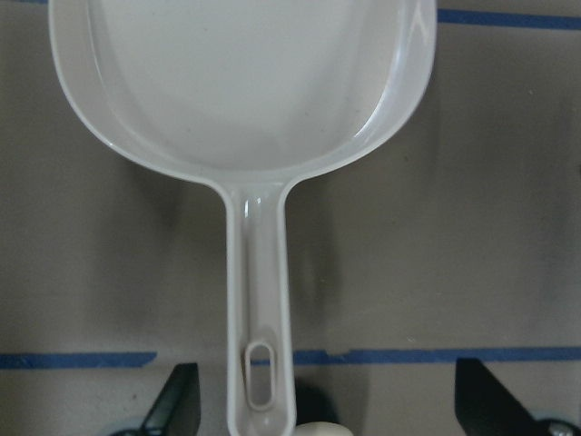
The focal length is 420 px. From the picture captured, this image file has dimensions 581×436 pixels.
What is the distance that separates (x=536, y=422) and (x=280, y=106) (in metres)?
0.23

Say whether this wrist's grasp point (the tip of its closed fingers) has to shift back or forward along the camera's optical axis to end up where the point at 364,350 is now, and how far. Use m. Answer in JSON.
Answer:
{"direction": "forward", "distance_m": 0.133}

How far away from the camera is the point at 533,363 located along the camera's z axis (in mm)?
302

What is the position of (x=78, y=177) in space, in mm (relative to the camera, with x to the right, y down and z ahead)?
(-143, -27, 281)

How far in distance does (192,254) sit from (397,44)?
0.639ft

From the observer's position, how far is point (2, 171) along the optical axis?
27.8cm

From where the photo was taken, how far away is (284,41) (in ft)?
0.92

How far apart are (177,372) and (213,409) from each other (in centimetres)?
16.7

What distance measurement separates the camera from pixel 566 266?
1.001 feet

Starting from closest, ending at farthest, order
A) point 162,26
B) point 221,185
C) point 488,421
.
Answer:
point 488,421 → point 221,185 → point 162,26

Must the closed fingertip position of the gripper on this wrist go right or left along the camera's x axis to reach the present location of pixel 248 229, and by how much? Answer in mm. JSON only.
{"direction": "left", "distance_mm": 36}

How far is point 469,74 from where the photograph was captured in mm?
304

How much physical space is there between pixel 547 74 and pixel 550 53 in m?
0.02

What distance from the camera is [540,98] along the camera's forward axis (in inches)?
12.16

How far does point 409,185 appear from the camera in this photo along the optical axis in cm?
29.9

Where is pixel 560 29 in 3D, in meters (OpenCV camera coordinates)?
(0.199, -0.140, 0.311)

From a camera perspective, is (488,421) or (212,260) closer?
(488,421)

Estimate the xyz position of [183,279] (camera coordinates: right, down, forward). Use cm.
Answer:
(-7.3, 4.1, 28.6)

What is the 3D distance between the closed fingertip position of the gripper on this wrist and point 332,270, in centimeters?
13.5

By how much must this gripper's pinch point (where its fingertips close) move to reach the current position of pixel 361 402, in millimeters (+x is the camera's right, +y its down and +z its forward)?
(36, 70, 132)

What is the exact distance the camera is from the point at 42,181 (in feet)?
0.92

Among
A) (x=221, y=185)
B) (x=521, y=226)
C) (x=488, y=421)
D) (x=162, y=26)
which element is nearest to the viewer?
(x=488, y=421)

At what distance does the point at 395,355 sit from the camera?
295 mm

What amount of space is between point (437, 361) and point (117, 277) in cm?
22.8

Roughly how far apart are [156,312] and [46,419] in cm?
10.1

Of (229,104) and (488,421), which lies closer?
(488,421)
